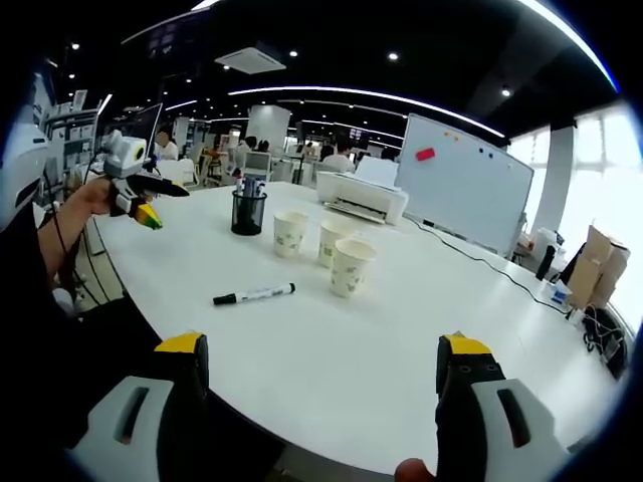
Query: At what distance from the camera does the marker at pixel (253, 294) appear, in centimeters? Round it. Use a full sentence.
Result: From where the picture was taken, the marker at pixel (253, 294) is about 30 cm away.
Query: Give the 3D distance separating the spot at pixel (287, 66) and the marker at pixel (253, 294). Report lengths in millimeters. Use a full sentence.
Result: The distance of the spot at pixel (287, 66) from the marker at pixel (253, 294) is about 3886 mm.
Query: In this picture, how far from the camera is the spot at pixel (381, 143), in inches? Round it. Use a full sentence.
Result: The depth of the spot at pixel (381, 143) is 192 in.
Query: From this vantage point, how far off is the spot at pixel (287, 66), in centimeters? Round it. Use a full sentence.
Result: The spot at pixel (287, 66) lies at roughly 260 cm from the camera.
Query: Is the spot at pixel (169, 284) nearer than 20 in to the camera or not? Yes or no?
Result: Yes.
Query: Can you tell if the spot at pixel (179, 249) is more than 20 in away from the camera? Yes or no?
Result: No.
